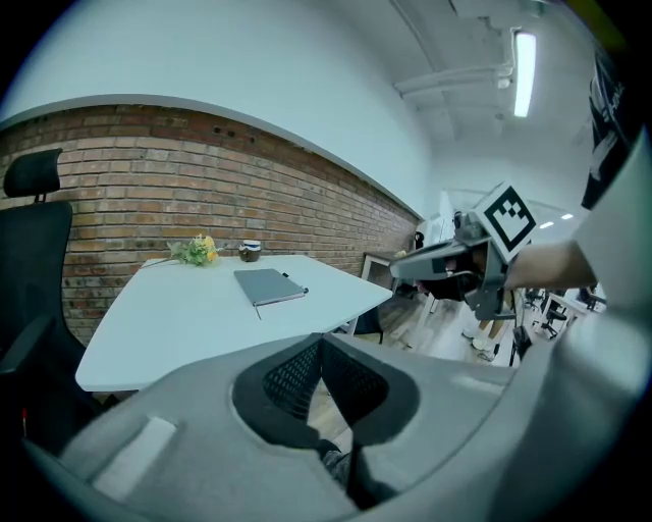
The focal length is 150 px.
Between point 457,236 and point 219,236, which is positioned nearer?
point 457,236

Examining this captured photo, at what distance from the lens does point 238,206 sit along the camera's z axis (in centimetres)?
74.1

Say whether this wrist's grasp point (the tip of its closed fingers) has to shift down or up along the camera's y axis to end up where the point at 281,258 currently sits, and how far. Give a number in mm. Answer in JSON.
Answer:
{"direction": "up", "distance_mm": 52}

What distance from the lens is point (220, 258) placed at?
0.618m

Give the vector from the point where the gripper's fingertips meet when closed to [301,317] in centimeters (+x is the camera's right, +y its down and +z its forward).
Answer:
(-5.5, 7.7, 21.2)

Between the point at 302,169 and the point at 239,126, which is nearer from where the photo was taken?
the point at 239,126

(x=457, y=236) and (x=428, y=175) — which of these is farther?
(x=428, y=175)

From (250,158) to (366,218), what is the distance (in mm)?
1168

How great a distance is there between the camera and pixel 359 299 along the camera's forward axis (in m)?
0.458

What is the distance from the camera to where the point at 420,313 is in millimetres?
2004

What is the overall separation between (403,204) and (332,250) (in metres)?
1.314

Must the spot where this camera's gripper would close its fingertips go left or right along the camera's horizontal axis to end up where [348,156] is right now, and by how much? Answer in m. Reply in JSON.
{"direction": "right", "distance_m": 0.180}

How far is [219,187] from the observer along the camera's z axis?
649 mm

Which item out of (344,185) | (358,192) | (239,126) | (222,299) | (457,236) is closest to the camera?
(457,236)

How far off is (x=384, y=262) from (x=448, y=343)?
1.257 metres

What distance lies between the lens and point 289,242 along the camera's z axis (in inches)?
39.54

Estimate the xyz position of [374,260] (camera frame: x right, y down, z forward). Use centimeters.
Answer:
(54.1, 2.5, 156.5)

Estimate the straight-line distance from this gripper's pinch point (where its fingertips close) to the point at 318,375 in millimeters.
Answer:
38

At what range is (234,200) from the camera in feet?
2.358

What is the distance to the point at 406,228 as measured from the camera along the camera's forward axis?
234.9cm

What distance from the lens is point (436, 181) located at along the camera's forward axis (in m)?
2.404

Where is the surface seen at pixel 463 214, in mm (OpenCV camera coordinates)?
(190, -59, 162)

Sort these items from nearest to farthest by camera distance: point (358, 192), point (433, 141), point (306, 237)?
point (306, 237) → point (358, 192) → point (433, 141)

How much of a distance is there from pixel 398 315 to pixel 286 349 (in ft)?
7.298

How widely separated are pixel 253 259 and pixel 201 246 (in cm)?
22.6

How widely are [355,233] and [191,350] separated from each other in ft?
4.680

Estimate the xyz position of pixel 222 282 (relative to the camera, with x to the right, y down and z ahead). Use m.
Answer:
(-0.294, 0.073, 0.404)
